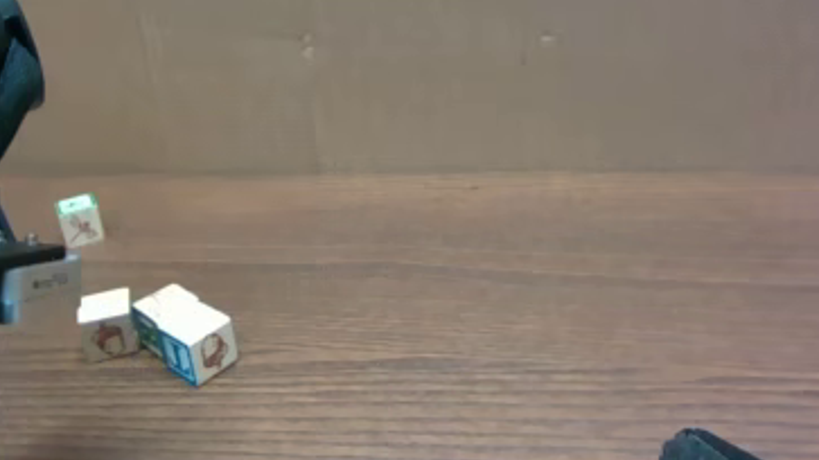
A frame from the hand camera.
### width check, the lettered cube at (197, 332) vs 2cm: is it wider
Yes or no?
yes

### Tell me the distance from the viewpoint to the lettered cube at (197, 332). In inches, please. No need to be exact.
16in, roughly.

